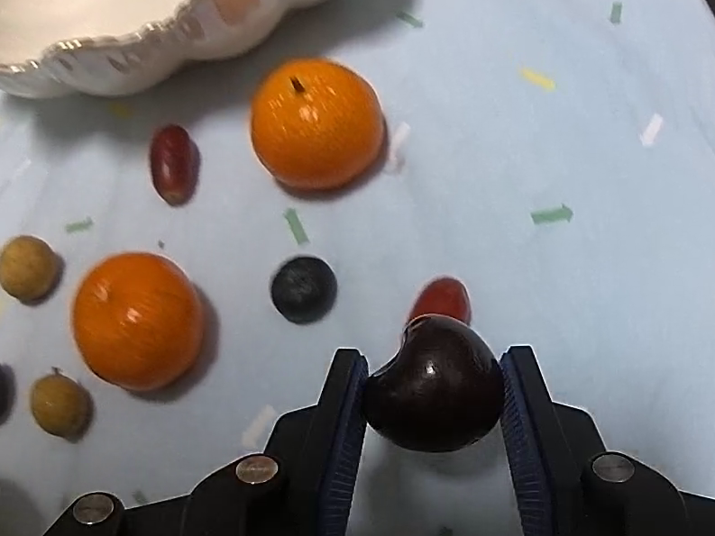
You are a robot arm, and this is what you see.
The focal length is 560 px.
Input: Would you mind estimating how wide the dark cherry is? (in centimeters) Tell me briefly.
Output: Close to 2.4 centimeters.
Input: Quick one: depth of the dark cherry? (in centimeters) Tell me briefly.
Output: Around 9.9 centimeters.
